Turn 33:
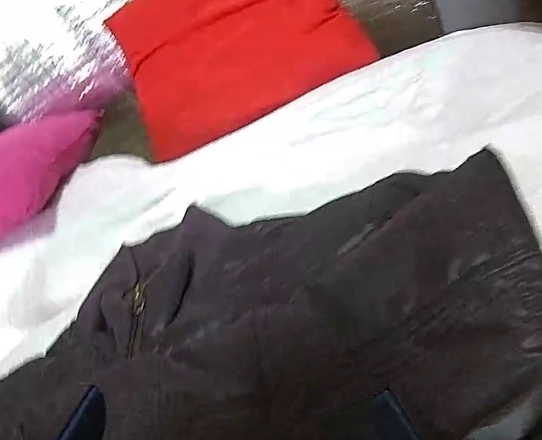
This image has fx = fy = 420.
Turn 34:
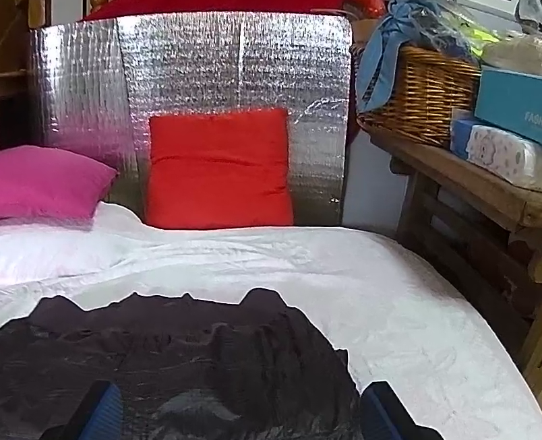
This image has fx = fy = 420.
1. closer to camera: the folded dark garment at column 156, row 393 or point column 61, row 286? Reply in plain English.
It looks like the folded dark garment at column 156, row 393 is nearer.
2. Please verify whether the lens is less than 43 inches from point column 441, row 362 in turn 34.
yes
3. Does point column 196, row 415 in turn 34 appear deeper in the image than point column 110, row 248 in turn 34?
no
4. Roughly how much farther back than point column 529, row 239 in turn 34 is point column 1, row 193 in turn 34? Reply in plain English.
About 8.8 inches.
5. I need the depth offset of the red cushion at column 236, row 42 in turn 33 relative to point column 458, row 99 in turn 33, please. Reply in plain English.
Looks like 9.9 inches.
